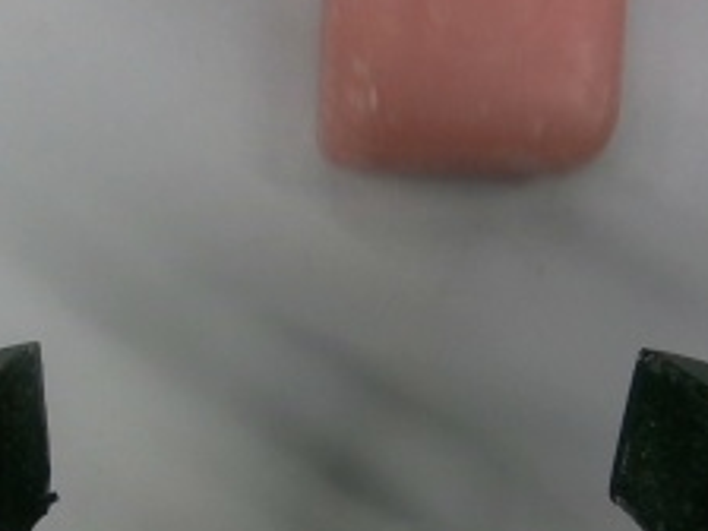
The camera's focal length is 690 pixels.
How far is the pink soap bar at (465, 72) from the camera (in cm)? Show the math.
True size ≈ 5.3 cm
Edge pixels: (323, 72), (617, 72)
Size in the image = 617 − 323 = 294 px
Depth = focal length × true size ÷ size in the image = 690 × 5.3 ÷ 294 = 12.4 cm
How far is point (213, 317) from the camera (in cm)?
15.6
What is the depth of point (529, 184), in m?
0.151
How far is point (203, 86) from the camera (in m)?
0.152
